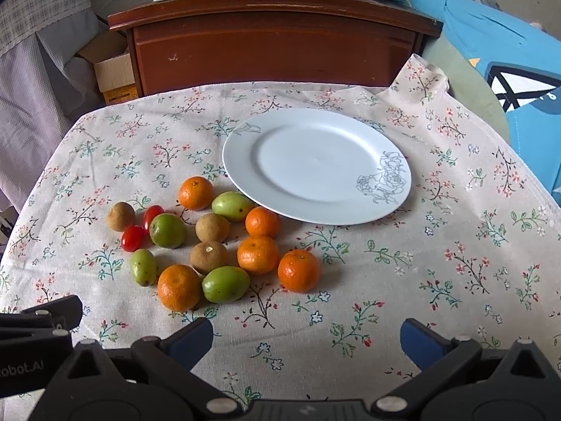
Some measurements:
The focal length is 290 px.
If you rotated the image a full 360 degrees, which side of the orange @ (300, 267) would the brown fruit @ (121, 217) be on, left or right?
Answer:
left
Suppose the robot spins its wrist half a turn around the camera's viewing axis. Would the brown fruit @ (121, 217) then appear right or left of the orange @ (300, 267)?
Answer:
right
